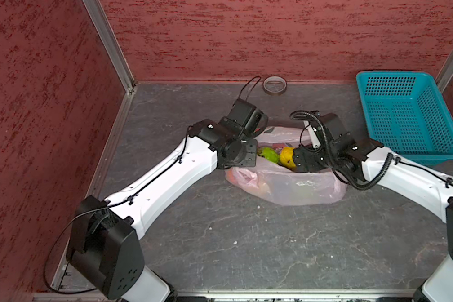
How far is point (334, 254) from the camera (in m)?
0.84
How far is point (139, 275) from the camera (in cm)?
48.5
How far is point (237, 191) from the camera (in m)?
0.96
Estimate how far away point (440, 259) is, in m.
0.84
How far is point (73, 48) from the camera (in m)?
0.93
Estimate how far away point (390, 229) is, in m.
0.89
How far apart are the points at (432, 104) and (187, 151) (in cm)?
87.3
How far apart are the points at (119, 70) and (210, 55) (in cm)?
34.2
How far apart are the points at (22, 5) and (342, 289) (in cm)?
100.1
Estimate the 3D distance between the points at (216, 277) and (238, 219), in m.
0.15
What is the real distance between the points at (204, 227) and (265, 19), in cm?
65.5
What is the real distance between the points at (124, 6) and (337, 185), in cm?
83.8
